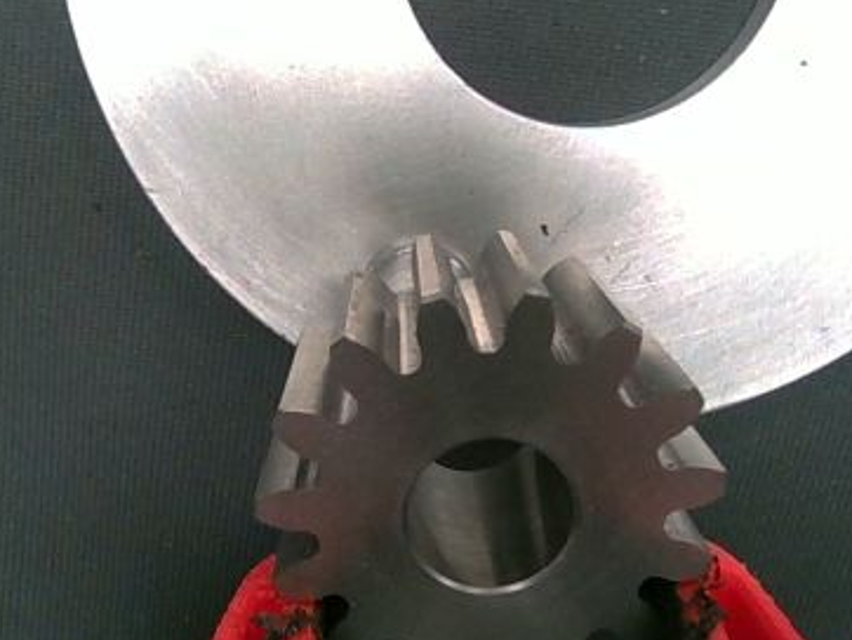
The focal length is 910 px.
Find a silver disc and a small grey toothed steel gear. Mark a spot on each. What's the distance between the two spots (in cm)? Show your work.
Silver disc: at (766, 220), depth ≈ 12.2 cm
Small grey toothed steel gear: at (547, 403), depth ≈ 7.5 cm
Difference in the image plane ≈ 4.3 cm
Depth difference = 12.2 - 7.5 = 4.7 cm
Straight-line distance = √(difference in the image plane² + depth difference²) = √(4.3² + 4.7²) = 6.4 cm
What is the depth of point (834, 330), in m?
0.126
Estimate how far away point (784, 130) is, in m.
0.118
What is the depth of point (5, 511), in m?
0.141
